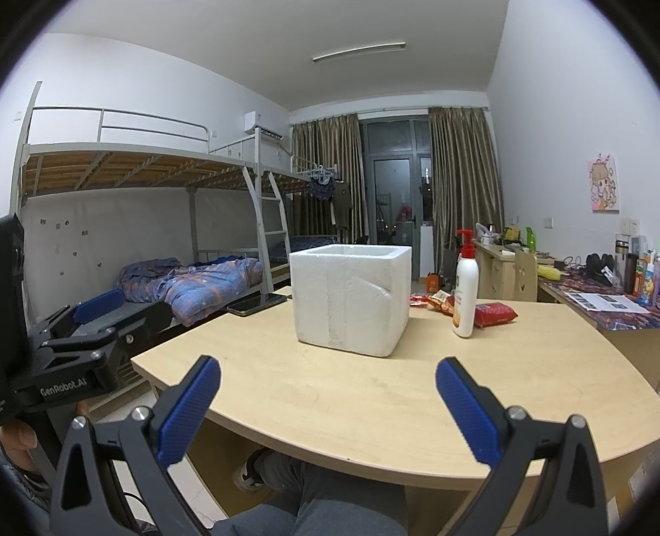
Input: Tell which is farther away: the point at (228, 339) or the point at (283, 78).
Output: Of the point at (228, 339) and the point at (283, 78), the camera is farther from the point at (283, 78).
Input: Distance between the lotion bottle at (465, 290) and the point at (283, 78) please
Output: The lotion bottle at (465, 290) and the point at (283, 78) sit about 12 ft from each other.
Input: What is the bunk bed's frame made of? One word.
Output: Metal
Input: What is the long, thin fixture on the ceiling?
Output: It is a ceiling light.
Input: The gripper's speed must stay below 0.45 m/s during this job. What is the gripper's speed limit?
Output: The speed limit is 0.45 m/s.
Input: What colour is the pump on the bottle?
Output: Red
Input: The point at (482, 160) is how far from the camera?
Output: The depth of the point at (482, 160) is 10 ft.
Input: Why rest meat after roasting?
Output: Resting lets the juices settle back into the meat so fewer run out when it is cut.
